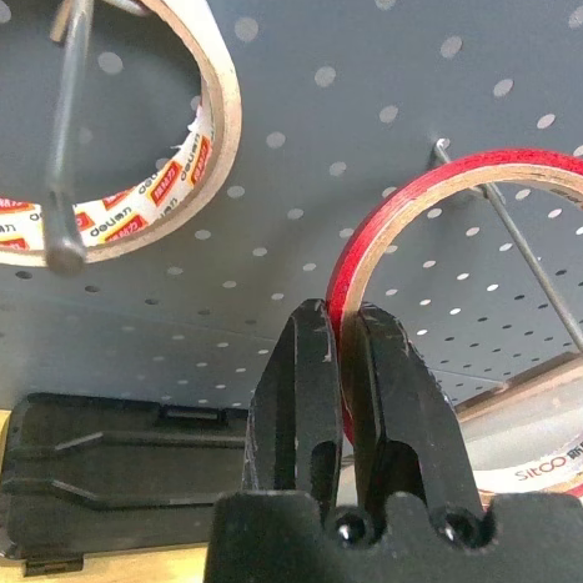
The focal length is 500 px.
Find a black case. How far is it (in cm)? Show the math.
Pixel: (102, 475)
Opposite edges: (112, 550), (124, 401)
Size in the image = sqrt((124 - 112)^2 + (550 - 401)^2) = 149 px
Real size: about 7.6 cm
Distance = focal length * real size / size in the image = 500 * 7.6 / 149 = 25.5 cm
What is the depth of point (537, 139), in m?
0.17
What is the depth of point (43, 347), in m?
0.23
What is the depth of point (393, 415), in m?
0.09
